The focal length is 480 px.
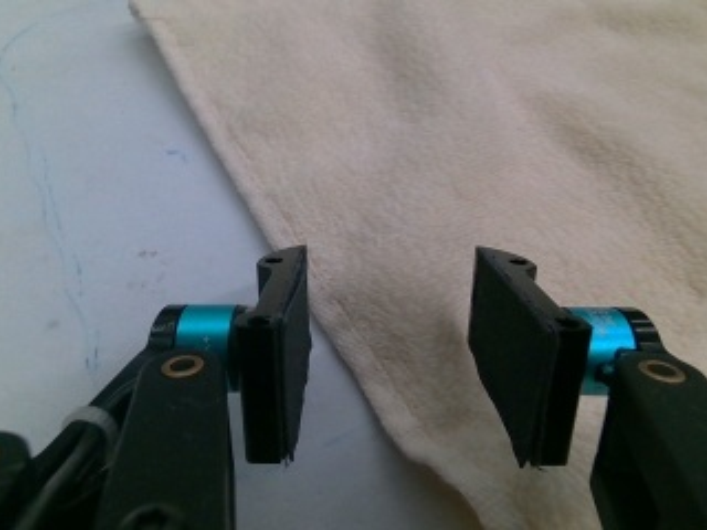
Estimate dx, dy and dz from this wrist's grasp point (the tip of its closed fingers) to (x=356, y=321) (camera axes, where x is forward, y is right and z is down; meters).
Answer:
(0.004, -0.007, 0.006)

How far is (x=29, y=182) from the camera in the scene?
0.128 meters

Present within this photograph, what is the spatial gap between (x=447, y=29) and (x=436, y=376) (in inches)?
5.66

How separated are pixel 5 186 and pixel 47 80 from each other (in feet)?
0.147

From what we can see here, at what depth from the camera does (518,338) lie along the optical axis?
8.0 centimetres

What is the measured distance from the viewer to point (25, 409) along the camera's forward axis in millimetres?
97

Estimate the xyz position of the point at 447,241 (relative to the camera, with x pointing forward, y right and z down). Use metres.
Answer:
(0.135, 0.026, -0.006)

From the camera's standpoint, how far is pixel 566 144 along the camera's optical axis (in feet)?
0.542

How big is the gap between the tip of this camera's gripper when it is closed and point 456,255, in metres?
0.030

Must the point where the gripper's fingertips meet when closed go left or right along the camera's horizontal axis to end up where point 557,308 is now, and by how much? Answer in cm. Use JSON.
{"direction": "right", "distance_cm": 2.5}

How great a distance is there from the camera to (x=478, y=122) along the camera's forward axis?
0.166 meters

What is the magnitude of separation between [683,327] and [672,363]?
0.072 metres

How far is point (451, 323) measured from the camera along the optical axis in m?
0.121

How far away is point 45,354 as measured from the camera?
0.104 meters

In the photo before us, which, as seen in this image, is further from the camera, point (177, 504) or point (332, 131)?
point (332, 131)

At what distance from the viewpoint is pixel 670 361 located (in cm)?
7.1

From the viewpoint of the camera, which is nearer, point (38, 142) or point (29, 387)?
point (29, 387)

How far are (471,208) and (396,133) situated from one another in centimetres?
3.6

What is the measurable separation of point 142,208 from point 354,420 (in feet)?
0.259

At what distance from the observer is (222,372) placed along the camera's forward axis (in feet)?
0.221

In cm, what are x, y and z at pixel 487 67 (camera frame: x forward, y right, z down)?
(18.4, 5.1, -7.6)

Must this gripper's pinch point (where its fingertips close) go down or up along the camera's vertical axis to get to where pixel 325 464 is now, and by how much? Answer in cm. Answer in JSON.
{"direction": "down", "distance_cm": 3.4}

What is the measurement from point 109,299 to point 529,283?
9.3 centimetres

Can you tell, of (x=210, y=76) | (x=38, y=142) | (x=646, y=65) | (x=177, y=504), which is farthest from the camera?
(x=646, y=65)

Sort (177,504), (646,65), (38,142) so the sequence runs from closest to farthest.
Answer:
(177,504) < (38,142) < (646,65)

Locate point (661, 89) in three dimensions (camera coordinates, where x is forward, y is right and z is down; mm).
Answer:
(191, 122, -70)

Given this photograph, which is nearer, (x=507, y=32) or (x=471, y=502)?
(x=471, y=502)
